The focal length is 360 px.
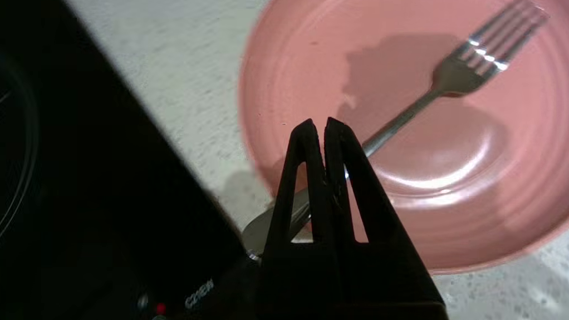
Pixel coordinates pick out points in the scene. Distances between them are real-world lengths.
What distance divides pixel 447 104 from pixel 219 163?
140 millimetres

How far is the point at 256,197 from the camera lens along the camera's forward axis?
0.220 metres

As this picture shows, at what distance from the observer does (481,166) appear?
7.57 inches

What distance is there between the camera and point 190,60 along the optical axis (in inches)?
9.82

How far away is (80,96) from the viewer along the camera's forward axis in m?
0.257

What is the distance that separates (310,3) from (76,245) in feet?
0.700

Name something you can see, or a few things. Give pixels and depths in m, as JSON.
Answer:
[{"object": "pink plate", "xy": [547, 169], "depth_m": 0.180}, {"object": "countertop", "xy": [167, 30], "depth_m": 0.259}, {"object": "fork", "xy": [436, 92], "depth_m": 0.201}]

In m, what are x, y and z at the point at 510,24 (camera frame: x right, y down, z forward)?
(0.126, -0.075, 0.196)

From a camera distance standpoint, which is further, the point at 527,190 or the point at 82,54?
the point at 82,54

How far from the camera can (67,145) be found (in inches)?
9.86

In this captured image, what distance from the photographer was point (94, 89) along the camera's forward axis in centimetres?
25.7

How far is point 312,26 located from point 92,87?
0.161 metres

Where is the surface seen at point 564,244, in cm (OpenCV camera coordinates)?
(14.2, 4.3, 18.0)

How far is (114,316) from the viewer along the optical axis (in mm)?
219

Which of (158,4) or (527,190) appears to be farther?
(158,4)

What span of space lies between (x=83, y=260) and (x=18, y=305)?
0.170 ft

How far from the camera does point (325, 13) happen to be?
8.90 inches
